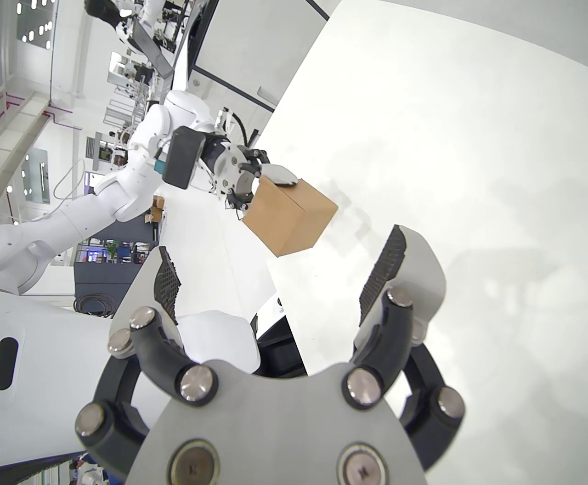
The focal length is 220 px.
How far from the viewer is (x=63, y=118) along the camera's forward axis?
4.529 meters

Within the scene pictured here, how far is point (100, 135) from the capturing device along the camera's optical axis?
490.1cm

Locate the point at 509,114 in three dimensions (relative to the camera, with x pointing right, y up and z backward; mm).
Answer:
(279, 150, -249)

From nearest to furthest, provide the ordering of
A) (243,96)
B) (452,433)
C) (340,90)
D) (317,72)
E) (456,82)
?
(452,433), (456,82), (340,90), (317,72), (243,96)

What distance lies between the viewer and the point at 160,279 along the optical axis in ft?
0.328

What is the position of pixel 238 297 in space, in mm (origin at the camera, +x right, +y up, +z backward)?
(-442, -575, -1995)

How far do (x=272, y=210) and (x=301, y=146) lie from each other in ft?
1.056

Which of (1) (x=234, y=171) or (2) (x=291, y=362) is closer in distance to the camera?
(1) (x=234, y=171)

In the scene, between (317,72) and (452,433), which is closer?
(452,433)

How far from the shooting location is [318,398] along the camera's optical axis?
0.180 feet

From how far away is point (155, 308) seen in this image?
8.4 cm

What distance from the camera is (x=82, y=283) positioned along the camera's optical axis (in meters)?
3.467

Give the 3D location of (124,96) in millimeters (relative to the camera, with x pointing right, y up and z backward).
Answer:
(-3588, 3050, -4631)

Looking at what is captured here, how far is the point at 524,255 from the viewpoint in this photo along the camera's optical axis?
0.227 m

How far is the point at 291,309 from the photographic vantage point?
0.503m

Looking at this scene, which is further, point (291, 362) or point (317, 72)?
point (291, 362)

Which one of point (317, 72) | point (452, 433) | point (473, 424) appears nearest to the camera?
point (452, 433)

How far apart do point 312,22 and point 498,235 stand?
2.827 feet

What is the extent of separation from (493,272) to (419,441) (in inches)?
11.35

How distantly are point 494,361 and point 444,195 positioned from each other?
0.213 m

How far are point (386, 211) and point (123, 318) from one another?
0.369 m

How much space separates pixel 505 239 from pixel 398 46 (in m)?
0.380

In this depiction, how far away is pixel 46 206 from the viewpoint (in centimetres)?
480.7
